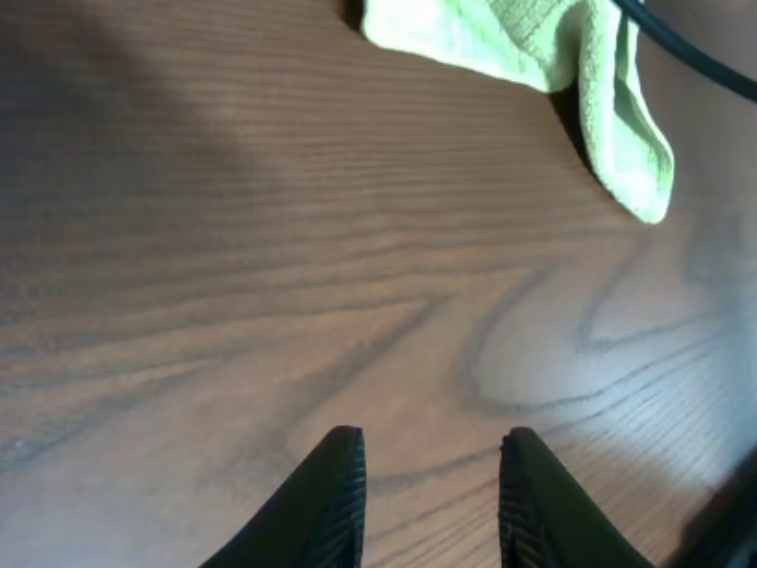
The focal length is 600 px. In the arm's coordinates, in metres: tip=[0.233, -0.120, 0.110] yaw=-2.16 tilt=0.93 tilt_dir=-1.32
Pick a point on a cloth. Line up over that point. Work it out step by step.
Cloth: pixel (485, 0)
Spot straight below the gripper: (155, 404)
Gap right in the picture ≈ 0.134 m
Gap up in the picture ≈ 0.187 m
Picture right, in the arm's axes = (cos(yaw), sin(yaw)) = (cos(-2.16), sin(-2.16)) = (-0.556, -0.831)
Picture up, in the arm's axes = (-sin(yaw), cos(yaw)) = (0.831, -0.556)
Move = gap right × picture right + gap up × picture up = 0.134 × (-0.556, -0.831) + 0.187 × (0.831, -0.556) = (0.081, -0.215) m
Goal = tip + move = (0.233, -0.120) + (0.081, -0.215) = (0.314, -0.335) m
Distance to move = √(0.081² + (-0.215)²) = 0.230 m
Lined up already (within 0.02 m)? 0.230 ≥ 0.02, so no
